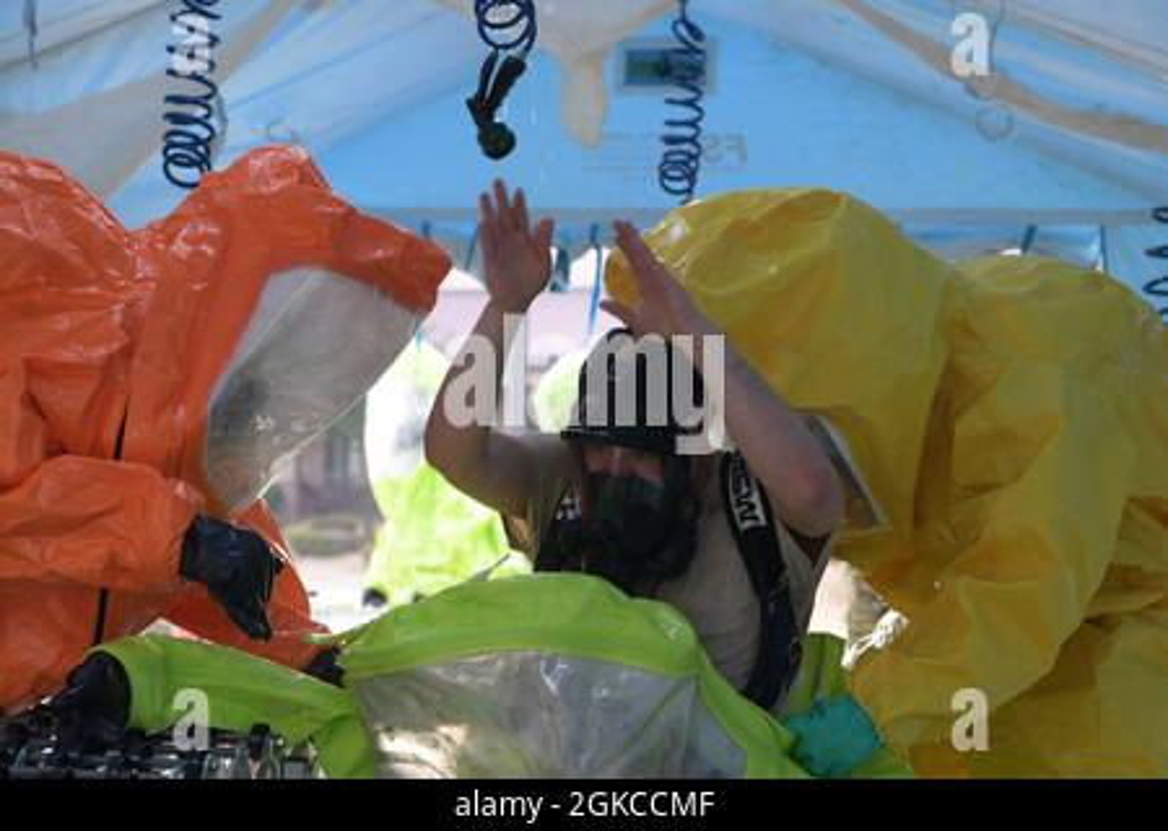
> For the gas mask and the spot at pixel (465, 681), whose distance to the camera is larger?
gas mask
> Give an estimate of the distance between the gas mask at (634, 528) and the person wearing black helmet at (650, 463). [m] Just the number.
0.12
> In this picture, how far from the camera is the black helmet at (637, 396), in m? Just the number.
4.20
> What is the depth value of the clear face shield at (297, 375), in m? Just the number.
4.22
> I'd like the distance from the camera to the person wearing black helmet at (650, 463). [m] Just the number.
4.20
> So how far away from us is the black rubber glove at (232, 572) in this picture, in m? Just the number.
3.87
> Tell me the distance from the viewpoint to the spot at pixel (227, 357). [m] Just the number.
4.07
